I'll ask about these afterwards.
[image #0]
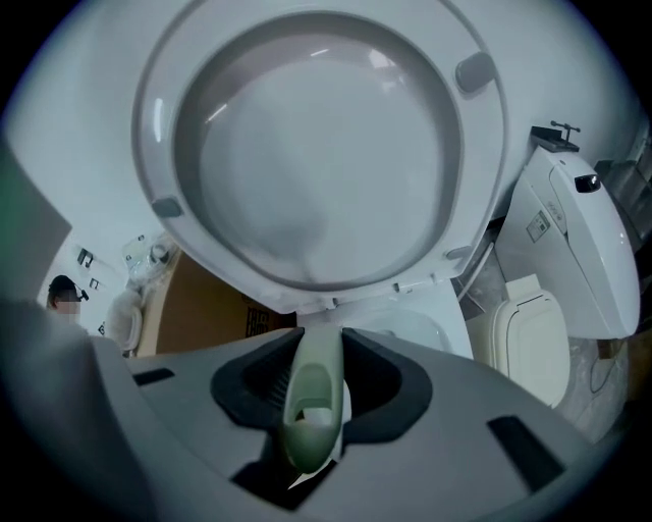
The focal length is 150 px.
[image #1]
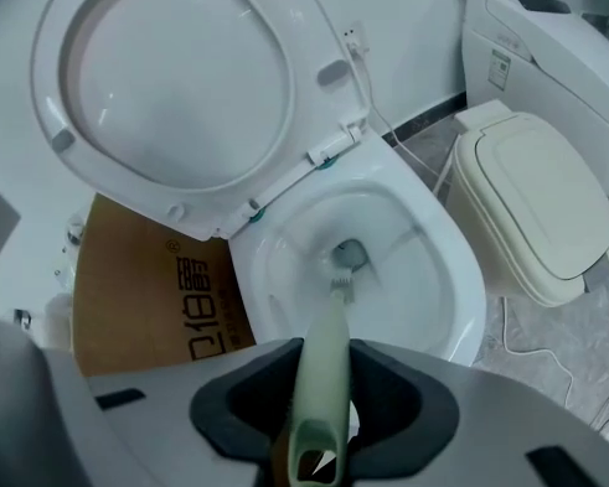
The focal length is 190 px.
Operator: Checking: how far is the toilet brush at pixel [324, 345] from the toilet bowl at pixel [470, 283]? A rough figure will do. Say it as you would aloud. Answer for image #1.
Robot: nineteen centimetres
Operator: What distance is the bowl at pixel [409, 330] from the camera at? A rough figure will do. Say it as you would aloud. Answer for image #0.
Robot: thirty-five centimetres
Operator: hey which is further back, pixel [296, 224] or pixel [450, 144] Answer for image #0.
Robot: pixel [296, 224]
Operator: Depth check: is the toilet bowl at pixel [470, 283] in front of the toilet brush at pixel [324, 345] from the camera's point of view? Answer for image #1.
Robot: no
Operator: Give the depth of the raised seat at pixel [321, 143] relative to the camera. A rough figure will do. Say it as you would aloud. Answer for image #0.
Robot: ten centimetres
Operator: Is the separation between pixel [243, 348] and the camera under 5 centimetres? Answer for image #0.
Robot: no
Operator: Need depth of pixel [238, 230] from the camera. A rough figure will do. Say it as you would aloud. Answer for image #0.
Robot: fifteen centimetres
